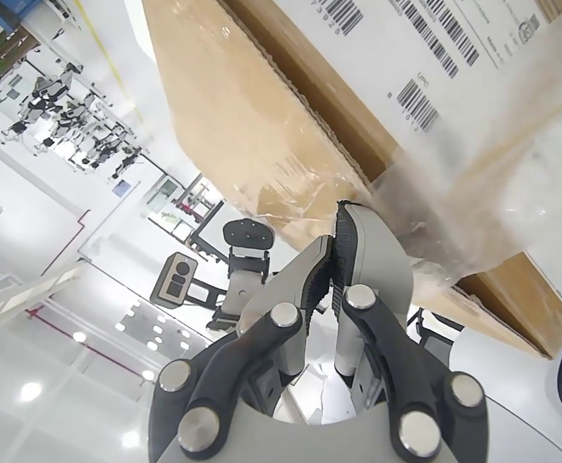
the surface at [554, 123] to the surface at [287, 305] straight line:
12.8 centimetres
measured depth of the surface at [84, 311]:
515.4 centimetres
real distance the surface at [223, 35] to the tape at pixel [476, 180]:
10.0 centimetres
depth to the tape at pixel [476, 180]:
10.0 centimetres
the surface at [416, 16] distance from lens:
8.5 centimetres
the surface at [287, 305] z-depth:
8.6 centimetres
